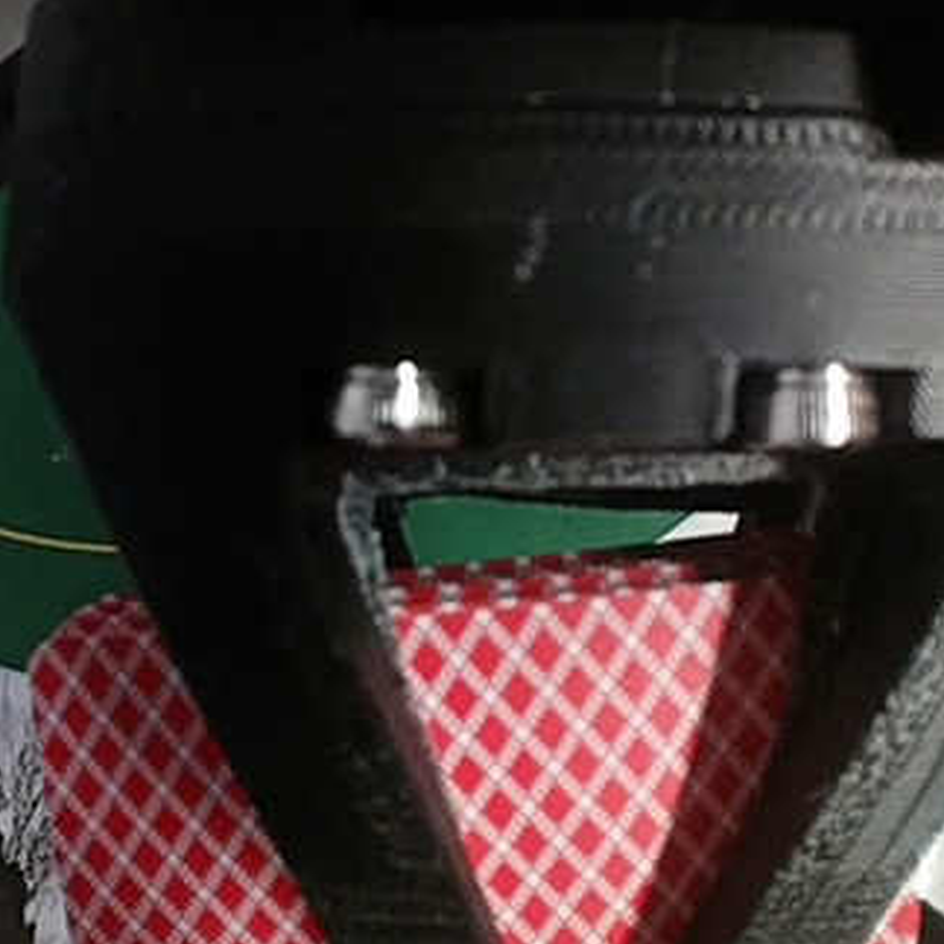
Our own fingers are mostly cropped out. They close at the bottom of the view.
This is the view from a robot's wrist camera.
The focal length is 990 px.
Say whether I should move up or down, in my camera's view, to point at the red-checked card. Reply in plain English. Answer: It has to go up to point at the red-checked card.
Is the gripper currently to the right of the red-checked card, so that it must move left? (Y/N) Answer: N
